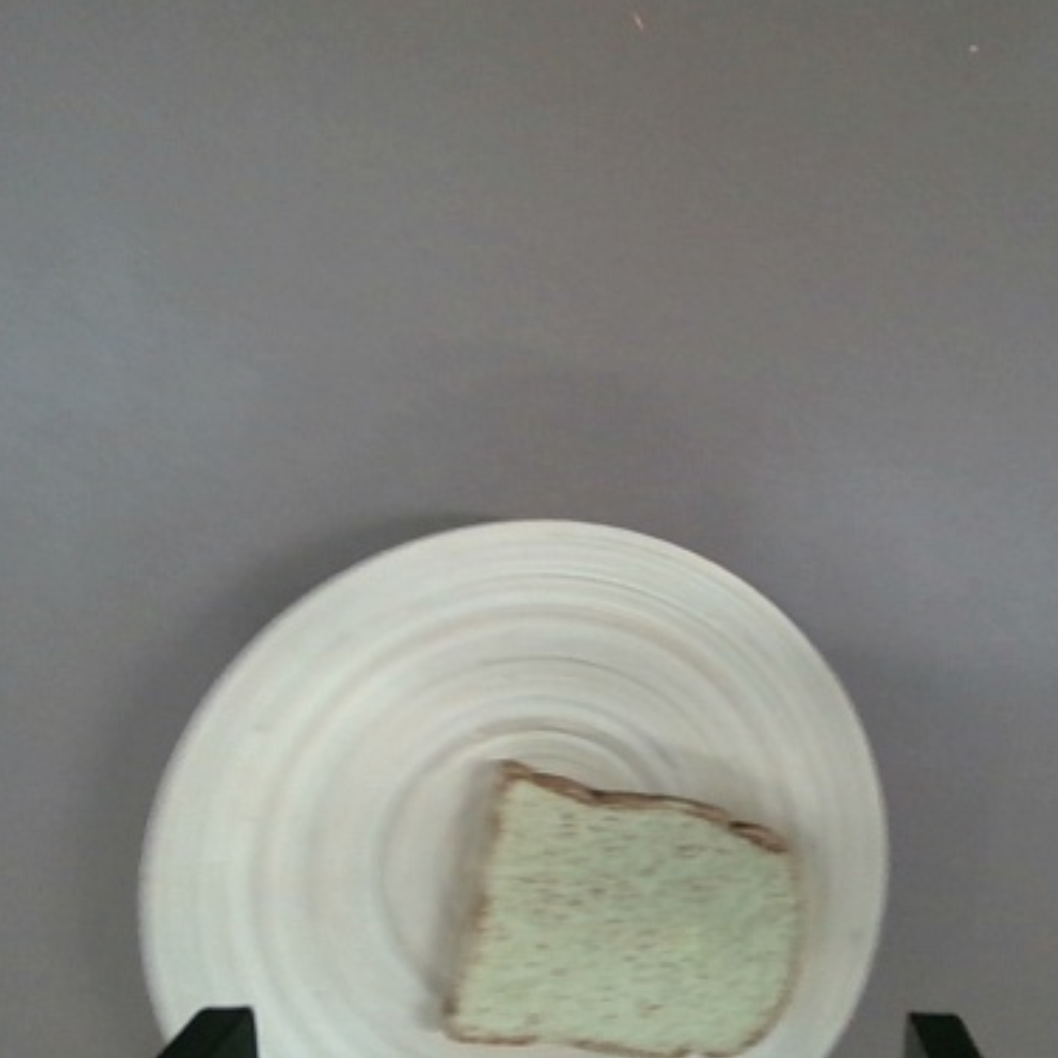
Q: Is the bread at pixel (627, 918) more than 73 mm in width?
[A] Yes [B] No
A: [A]
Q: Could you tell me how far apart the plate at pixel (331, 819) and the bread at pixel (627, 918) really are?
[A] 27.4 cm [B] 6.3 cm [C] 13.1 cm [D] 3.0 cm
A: [C]
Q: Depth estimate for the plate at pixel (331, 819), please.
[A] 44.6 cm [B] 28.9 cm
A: [A]
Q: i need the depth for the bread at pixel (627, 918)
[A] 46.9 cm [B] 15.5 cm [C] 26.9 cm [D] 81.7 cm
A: [A]
